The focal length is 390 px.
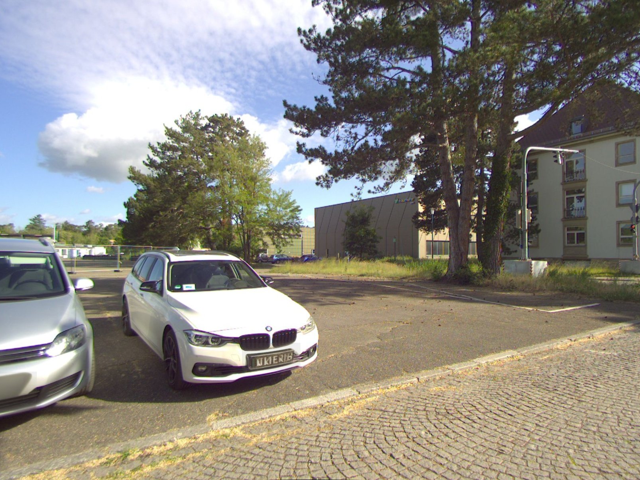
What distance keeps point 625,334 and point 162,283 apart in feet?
26.2

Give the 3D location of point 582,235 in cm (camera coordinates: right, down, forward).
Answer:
(2521, -46, 3821)

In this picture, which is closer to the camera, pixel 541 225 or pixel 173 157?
pixel 541 225

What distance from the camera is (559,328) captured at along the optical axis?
7697mm

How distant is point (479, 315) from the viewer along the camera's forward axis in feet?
28.8

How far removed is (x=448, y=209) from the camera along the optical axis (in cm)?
1720

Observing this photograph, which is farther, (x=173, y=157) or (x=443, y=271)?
(x=173, y=157)

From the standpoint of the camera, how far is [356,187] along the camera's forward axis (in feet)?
47.0

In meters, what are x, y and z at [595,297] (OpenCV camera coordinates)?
(8.13, 1.62, 11.74)

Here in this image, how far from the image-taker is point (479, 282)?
1547cm

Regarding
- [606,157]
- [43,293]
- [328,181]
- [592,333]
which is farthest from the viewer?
[606,157]

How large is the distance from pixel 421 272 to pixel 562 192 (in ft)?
96.5

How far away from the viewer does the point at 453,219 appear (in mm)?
17139

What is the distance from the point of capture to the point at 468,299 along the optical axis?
1093cm

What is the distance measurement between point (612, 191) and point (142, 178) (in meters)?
47.3

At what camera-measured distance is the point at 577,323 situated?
8.19 metres

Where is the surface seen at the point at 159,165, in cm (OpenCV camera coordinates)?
(-1953, -869, 4757)

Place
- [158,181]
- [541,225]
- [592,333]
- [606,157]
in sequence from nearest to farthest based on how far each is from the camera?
[592,333]
[606,157]
[541,225]
[158,181]

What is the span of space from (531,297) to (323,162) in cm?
806

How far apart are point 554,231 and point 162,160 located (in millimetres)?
44099

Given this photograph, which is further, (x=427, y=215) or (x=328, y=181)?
(x=427, y=215)

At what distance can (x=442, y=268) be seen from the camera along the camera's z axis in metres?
19.2

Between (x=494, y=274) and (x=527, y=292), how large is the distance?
317 centimetres
